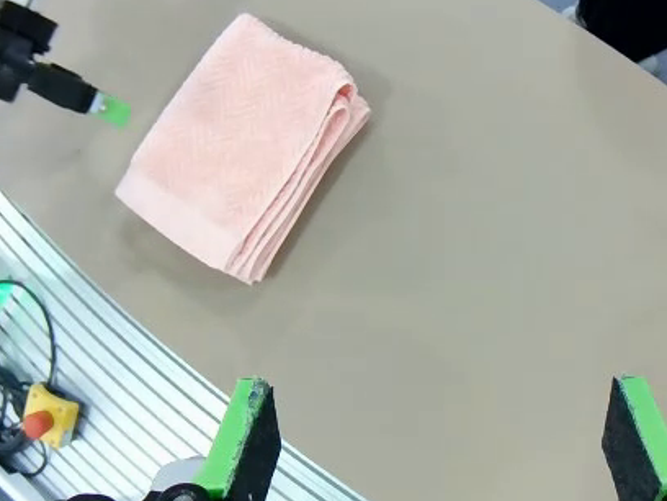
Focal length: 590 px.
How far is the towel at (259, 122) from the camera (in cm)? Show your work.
Real size ~ 25.2 cm
Edge pixels: (179, 244), (308, 49)
Size in pixels = sqrt((308 - 179)**2 + (244 - 49)**2) = 234 px
Distance from the camera = focal length * real size / size in pixels = 590 * 25.2 / 234 = 63.5 cm
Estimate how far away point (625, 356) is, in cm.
63.9
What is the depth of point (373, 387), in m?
0.645
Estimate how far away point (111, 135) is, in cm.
68.7
